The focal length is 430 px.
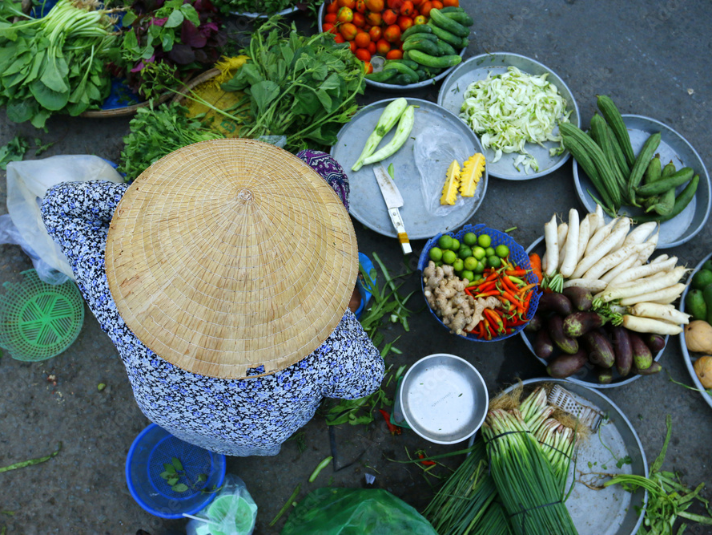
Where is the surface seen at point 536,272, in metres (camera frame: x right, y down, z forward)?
(1.12, 0.03, 2.69)

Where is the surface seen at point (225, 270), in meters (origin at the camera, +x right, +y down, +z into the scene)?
(-0.35, 0.01, 1.15)

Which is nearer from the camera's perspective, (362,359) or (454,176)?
(362,359)

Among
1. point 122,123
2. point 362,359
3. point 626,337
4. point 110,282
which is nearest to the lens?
point 110,282

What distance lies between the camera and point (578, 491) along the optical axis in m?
2.62

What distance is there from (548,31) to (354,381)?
10.9 ft

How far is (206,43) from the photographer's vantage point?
2680mm

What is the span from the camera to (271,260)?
1.17 m

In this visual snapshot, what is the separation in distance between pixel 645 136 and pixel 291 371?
3122 mm

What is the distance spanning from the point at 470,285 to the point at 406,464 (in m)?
1.24

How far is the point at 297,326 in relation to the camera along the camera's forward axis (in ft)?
4.11

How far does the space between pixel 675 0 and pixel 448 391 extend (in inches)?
149

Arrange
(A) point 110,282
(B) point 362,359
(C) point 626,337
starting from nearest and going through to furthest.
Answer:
(A) point 110,282
(B) point 362,359
(C) point 626,337

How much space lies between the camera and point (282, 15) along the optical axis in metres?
2.97

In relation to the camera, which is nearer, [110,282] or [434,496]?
[110,282]

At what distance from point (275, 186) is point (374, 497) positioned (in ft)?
5.84

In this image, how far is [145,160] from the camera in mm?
2447

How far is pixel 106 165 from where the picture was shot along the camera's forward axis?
2654 millimetres

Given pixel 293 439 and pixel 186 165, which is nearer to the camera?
pixel 186 165

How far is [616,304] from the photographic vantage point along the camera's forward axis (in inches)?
102

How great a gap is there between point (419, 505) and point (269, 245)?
7.48ft

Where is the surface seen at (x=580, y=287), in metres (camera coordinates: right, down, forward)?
(1.31, 0.12, 2.55)

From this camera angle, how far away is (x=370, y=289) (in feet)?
8.69
